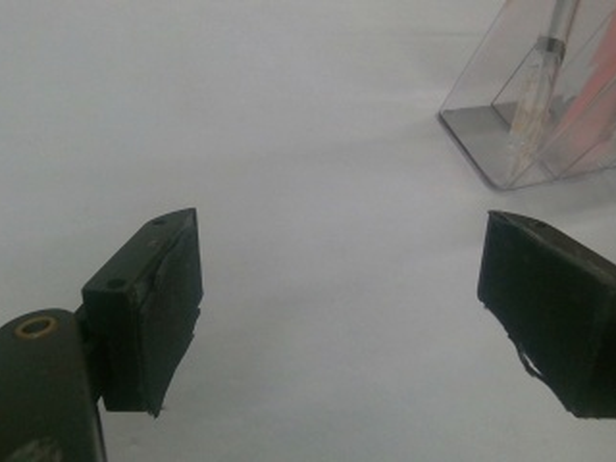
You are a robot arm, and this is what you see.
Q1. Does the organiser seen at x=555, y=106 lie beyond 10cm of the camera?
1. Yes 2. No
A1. 1

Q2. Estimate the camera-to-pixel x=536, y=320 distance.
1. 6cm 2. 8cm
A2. 2

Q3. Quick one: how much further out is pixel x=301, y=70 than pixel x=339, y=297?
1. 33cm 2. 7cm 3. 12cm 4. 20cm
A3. 2

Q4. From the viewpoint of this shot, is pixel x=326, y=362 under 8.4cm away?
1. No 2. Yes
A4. 1

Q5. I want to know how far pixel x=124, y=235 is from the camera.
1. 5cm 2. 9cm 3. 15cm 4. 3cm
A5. 3

